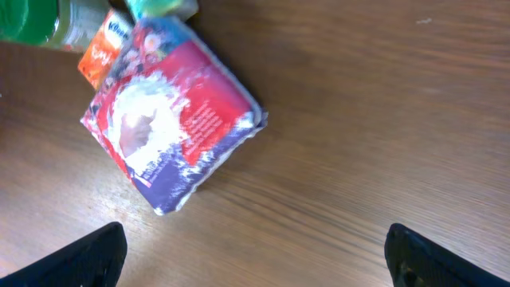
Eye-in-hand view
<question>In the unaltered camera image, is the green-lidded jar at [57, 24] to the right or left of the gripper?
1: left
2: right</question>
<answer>1: left</answer>
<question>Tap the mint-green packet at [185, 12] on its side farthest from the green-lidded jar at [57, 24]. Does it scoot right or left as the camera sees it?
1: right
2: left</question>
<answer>2: left</answer>
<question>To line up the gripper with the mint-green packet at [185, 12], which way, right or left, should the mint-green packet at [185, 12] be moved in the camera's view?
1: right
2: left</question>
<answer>1: right</answer>
